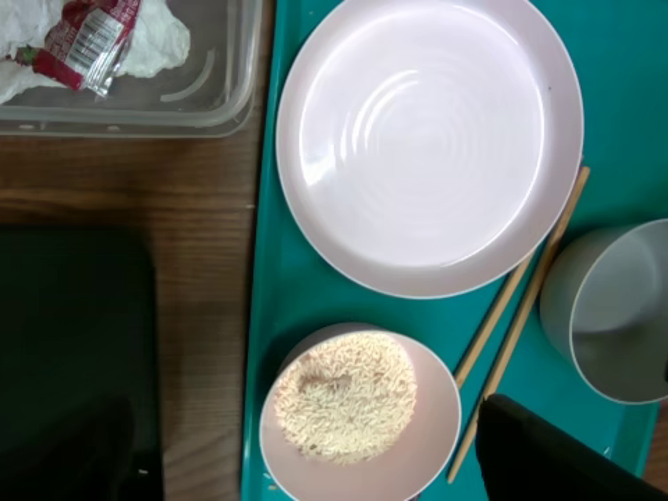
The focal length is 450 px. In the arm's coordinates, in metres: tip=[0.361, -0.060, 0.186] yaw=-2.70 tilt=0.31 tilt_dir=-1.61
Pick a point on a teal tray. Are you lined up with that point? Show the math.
Teal tray: at (660, 50)
Spot straight below the gripper: (261, 254)
Offset right in the image ~ 0.258 m
Offset up in the image ~ 0.129 m
Image right, in the arm's axes = (cos(yaw), sin(yaw)) = (cos(-2.70), sin(-2.70)) = (-0.904, -0.427)
Image up, in the arm's axes = (-sin(yaw), cos(yaw)) = (0.427, -0.904)
Move = offset right * image right + offset up * image up = 0.258 * (-0.904, -0.427) + 0.129 * (0.427, -0.904) = (-0.178, -0.227) m
Goal = tip + move = (0.361, -0.060) + (-0.178, -0.227) = (0.183, -0.287) m
Distance to move = sqrt((-0.178)**2 + (-0.227)**2) = 0.288 m
Lined up (within 0.02 m)? 0.288 >= 0.02, so no
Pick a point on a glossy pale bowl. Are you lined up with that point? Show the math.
Glossy pale bowl: at (391, 478)
Spot straight below the gripper: (261, 254)
Offset right in the image ~ 0.081 m
Offset up in the image ~ -0.143 m
Image right, in the arm's axes = (cos(yaw), sin(yaw)) = (cos(-2.70), sin(-2.70)) = (-0.904, -0.427)
Image up, in the arm's axes = (-sin(yaw), cos(yaw)) = (0.427, -0.904)
Move = offset right * image right + offset up * image up = 0.081 * (-0.904, -0.427) + (-0.143) * (0.427, -0.904) = (-0.134, 0.095) m
Goal = tip + move = (0.361, -0.060) + (-0.134, 0.095) = (0.227, 0.035) m
Distance to move = sqrt((-0.134)**2 + 0.095**2) = 0.164 m
Lined up (within 0.02 m)? 0.164 >= 0.02, so no
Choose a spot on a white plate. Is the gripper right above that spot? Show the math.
White plate: at (432, 118)
Spot straight below the gripper: (261, 254)
Offset right in the image ~ 0.104 m
Offset up in the image ~ 0.081 m
Image right, in the arm's axes = (cos(yaw), sin(yaw)) = (cos(-2.70), sin(-2.70)) = (-0.904, -0.427)
Image up, in the arm's axes = (-sin(yaw), cos(yaw)) = (0.427, -0.904)
Move = offset right * image right + offset up * image up = 0.104 * (-0.904, -0.427) + 0.081 * (0.427, -0.904) = (-0.059, -0.118) m
Goal = tip + move = (0.361, -0.060) + (-0.059, -0.118) = (0.302, -0.178) m
Distance to move = sqrt((-0.059)**2 + (-0.118)**2) = 0.132 m
Lined up (within 0.02 m)? 0.132 >= 0.02, so no
